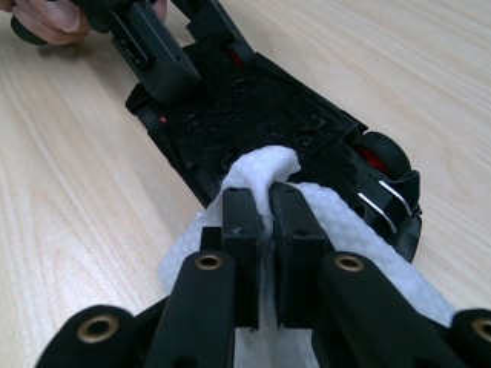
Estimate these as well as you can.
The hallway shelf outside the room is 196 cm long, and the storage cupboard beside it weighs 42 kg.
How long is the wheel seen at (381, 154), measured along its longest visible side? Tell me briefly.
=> At its longest, the wheel seen at (381, 154) measures roughly 1.8 cm.
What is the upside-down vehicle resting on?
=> The upside-down vehicle is resting on the table.
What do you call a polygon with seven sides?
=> A heptagon
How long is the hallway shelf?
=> The hallway shelf is 196 cm long.
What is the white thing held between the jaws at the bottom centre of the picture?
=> A white cloth or paper towel
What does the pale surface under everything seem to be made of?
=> Light wood or wood-look laminate
